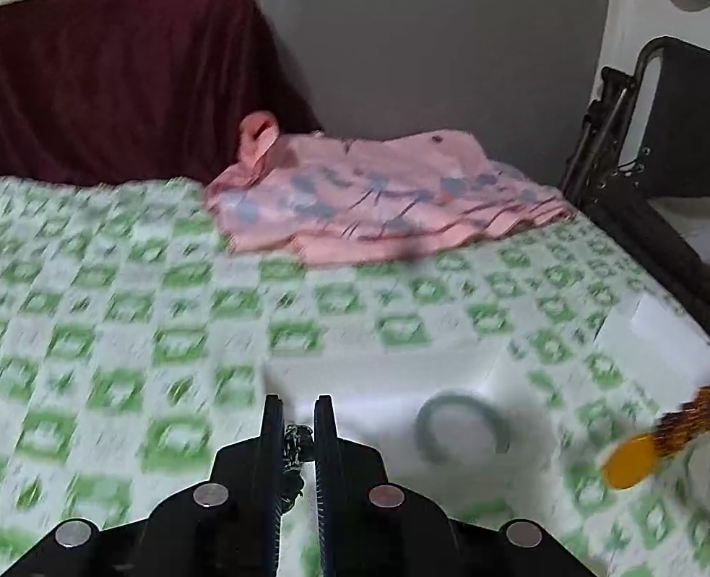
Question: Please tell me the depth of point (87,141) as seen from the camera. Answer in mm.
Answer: 504 mm

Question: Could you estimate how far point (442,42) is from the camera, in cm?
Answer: 75.1 cm

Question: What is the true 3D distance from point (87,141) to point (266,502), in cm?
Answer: 60.1 cm

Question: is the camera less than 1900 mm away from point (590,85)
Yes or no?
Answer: Yes

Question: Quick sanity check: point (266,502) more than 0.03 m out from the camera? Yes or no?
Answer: Yes

